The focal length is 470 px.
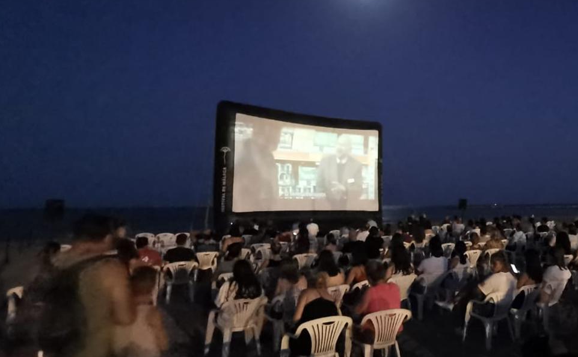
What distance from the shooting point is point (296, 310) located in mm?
3947

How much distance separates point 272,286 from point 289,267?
1.42 m

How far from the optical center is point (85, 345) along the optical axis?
229 cm

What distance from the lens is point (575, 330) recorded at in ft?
10.1

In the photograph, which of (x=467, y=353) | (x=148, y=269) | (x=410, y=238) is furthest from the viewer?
(x=410, y=238)

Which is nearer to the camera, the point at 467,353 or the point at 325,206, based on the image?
the point at 467,353

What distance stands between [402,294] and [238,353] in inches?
82.5

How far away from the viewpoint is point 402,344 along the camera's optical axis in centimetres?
493

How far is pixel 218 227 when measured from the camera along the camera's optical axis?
11188mm

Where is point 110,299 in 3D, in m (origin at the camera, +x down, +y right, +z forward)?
(0.58, -0.86, 2.31)

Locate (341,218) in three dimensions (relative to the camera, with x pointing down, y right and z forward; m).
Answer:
(1.23, 1.61, 14.34)

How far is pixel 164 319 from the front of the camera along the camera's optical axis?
5811 mm

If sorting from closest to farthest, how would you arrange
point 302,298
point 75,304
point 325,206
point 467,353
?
1. point 75,304
2. point 302,298
3. point 467,353
4. point 325,206

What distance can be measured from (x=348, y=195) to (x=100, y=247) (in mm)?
11847

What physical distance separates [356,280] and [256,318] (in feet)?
4.49

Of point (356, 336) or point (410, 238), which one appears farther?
point (410, 238)

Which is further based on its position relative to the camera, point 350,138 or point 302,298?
point 350,138

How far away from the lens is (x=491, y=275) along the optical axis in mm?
4765

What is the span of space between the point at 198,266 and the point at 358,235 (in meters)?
3.33

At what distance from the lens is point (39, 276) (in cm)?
258

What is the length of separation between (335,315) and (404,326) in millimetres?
2136

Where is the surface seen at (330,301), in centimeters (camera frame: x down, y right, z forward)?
(100, 34, 385)

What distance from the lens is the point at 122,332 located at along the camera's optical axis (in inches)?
93.4
